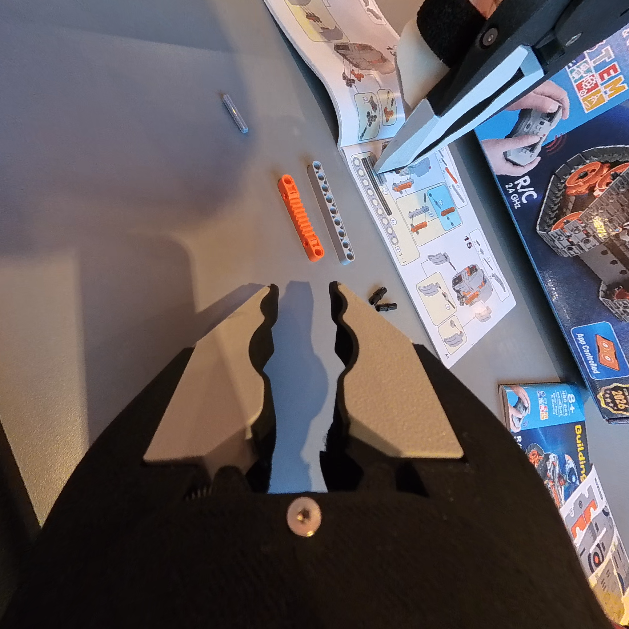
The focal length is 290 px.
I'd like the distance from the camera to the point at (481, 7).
about 142 millimetres

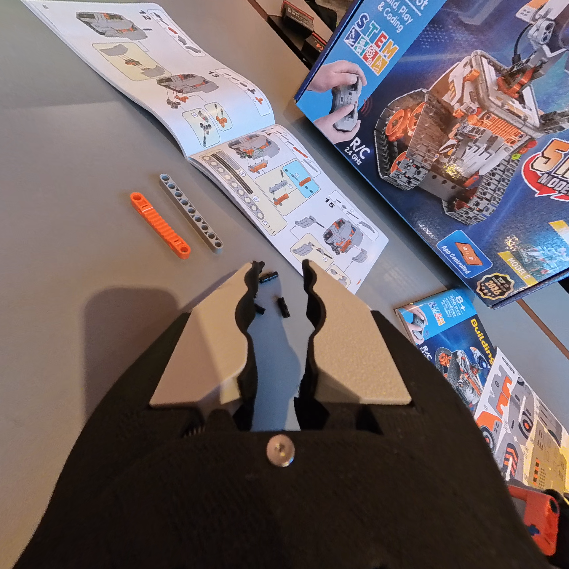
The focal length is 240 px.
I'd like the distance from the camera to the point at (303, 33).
about 399 millimetres

